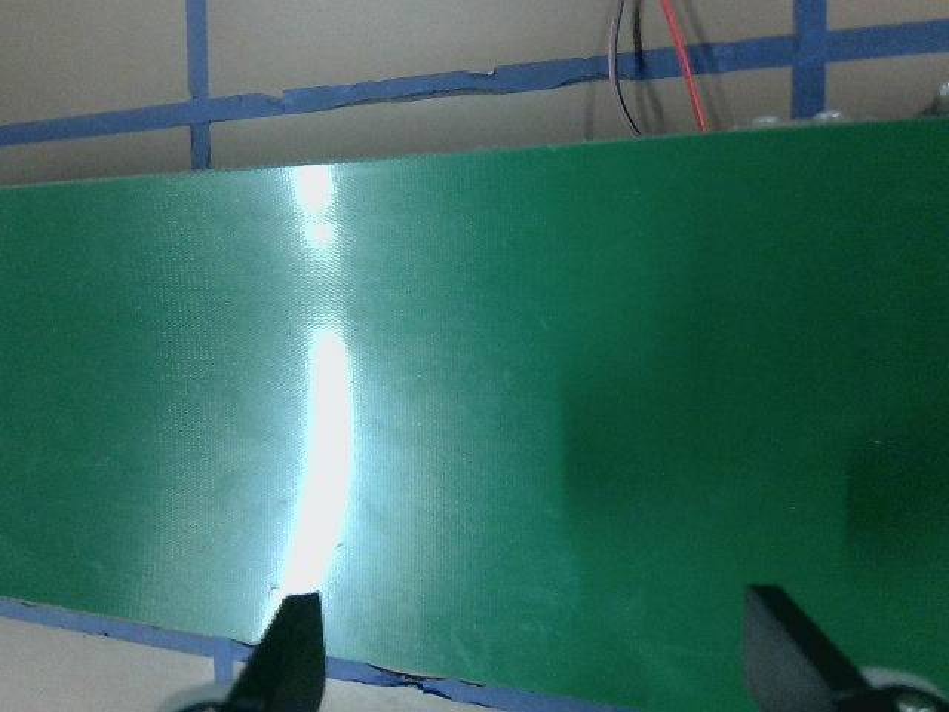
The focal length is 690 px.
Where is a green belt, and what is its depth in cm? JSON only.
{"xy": [319, 430], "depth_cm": 21.0}
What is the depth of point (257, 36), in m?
0.281
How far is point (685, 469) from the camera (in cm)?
17.8
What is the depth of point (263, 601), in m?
0.219
